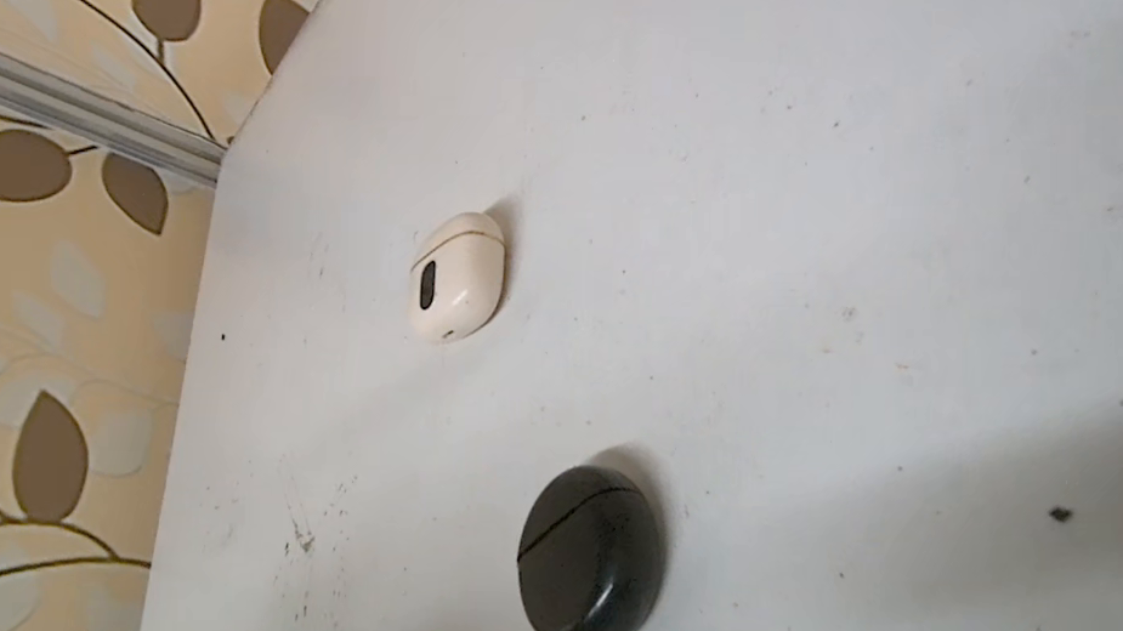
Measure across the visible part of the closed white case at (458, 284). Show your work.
Real size ≈ 4.5 cm
Edges: (458, 215), (458, 336)
Apparent size = 336 − 215 = 121 px
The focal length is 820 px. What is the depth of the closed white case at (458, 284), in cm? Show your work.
Distance = focal length × real size ÷ apparent size = 820 × 4.5 ÷ 121 = 30.5 cm
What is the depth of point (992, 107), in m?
0.179
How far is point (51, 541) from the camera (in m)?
0.711
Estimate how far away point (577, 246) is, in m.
0.293
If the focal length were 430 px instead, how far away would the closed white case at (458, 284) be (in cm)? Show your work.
Distance = focal length × real size ÷ apparent size = 430 × 4.5 ÷ 121 = 16.0 cm
